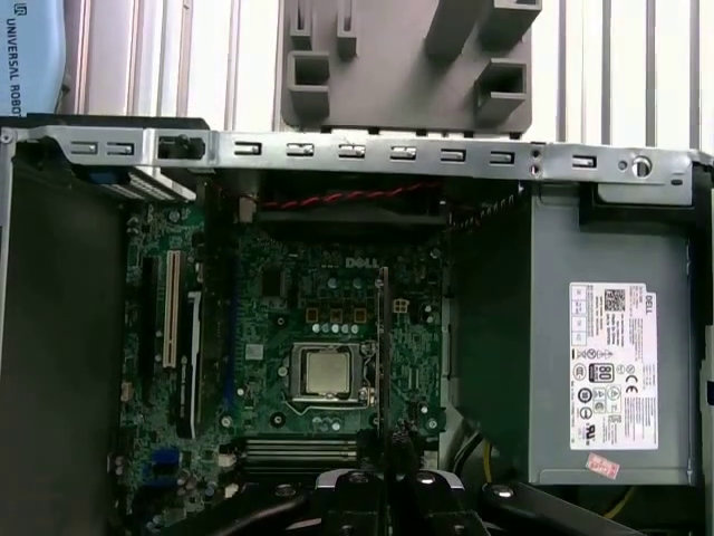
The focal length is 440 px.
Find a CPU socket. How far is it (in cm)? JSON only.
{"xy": [326, 369], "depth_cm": 33.5}
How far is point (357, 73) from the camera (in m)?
0.360
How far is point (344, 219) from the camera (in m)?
0.202
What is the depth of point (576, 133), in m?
0.371
